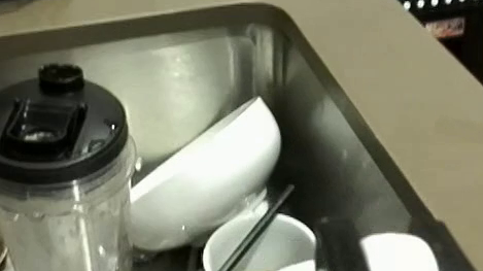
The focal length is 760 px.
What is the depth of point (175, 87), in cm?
66.6
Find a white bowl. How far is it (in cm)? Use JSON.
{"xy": [194, 192], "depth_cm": 57.5}
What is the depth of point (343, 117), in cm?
52.5
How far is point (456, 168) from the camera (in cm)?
45.3
